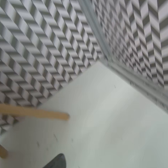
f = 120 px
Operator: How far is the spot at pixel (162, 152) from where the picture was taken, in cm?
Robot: 19.8 cm
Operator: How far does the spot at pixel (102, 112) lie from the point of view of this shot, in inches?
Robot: 13.2 in
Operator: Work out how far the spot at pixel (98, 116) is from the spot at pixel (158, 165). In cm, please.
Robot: 17.9 cm
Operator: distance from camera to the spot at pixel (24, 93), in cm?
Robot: 52.3 cm
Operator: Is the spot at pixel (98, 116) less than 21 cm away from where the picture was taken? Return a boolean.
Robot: false
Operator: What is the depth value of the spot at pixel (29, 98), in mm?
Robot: 535 mm
